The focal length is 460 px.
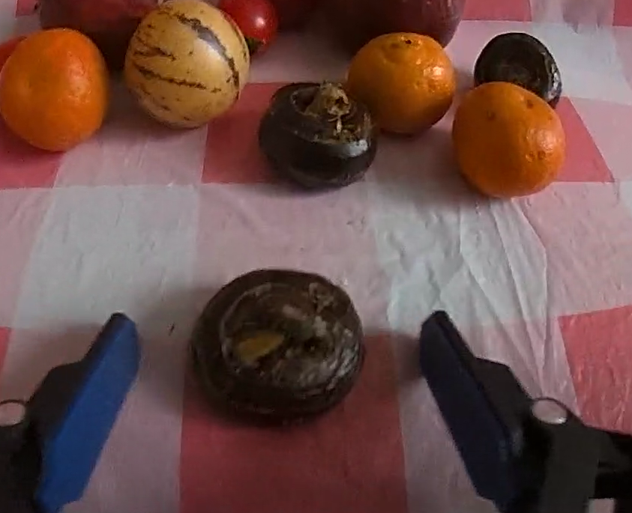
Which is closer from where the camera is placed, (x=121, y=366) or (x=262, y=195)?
(x=121, y=366)

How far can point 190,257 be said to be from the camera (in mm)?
138

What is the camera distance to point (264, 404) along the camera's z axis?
10.1 centimetres

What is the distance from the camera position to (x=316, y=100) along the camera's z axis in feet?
0.475

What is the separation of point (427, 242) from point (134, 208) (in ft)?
0.320

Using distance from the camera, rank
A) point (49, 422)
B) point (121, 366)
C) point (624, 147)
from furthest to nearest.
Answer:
point (624, 147)
point (121, 366)
point (49, 422)

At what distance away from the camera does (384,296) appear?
0.446ft

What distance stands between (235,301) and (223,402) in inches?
0.98

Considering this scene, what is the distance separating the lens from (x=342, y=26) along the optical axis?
0.590 feet

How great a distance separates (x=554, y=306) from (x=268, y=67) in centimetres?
15.0

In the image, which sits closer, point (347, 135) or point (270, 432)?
point (270, 432)

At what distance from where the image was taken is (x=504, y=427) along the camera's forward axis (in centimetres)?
7.4

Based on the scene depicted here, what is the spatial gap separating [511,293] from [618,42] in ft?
0.632

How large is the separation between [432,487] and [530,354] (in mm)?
50

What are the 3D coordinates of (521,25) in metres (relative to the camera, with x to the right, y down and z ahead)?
(0.117, -0.124, 0.215)

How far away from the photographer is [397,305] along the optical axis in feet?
0.441

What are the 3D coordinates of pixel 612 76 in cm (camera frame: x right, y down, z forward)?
(17.1, -9.5, 20.8)

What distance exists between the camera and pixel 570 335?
13.1cm

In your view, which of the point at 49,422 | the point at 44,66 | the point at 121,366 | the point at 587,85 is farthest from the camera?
the point at 587,85

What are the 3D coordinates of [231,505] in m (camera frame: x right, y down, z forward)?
(-0.020, 0.063, 0.102)

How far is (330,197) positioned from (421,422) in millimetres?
78

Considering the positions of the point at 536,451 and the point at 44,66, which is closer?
the point at 536,451

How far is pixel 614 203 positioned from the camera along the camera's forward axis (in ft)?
0.531
